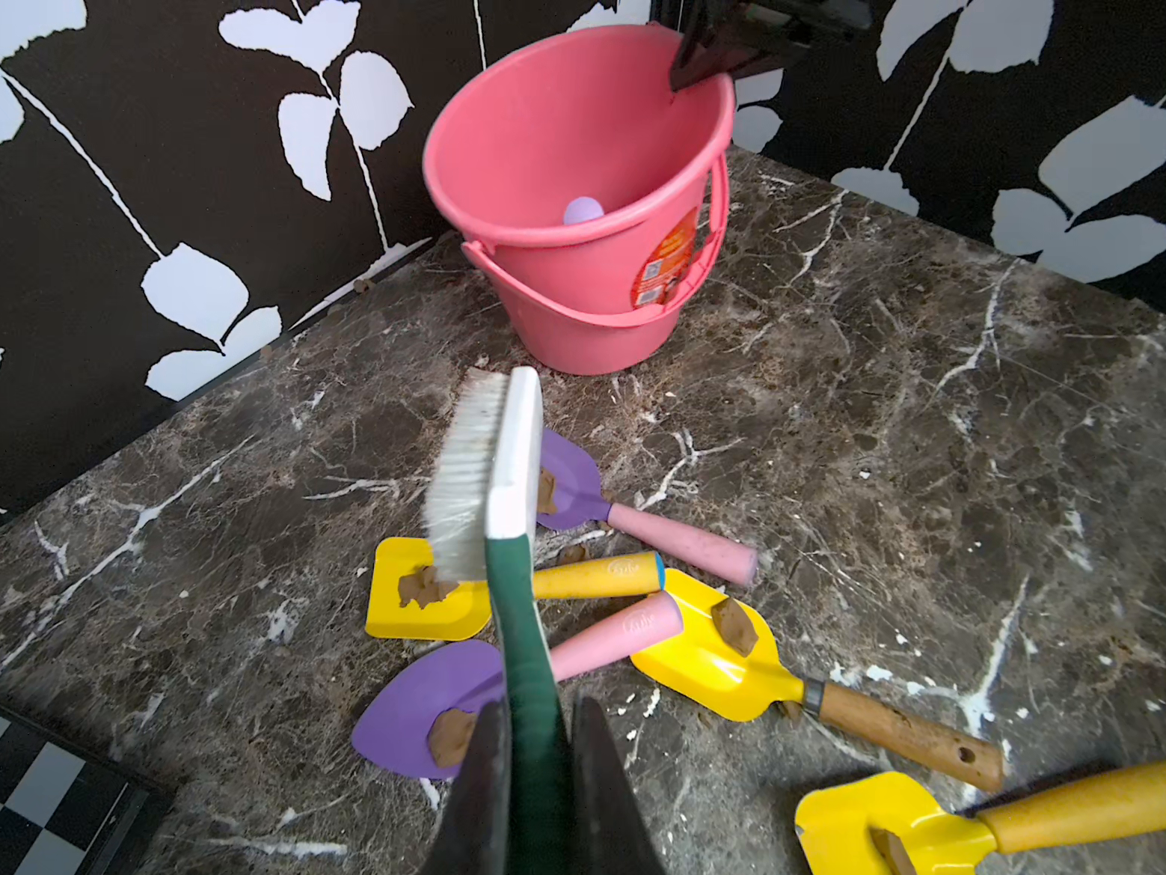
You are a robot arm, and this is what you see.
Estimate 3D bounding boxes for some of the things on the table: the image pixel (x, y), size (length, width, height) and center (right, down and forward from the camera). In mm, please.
yellow shovel: [697, 663]; [180, 65, 41]; [128, 133, 316] mm

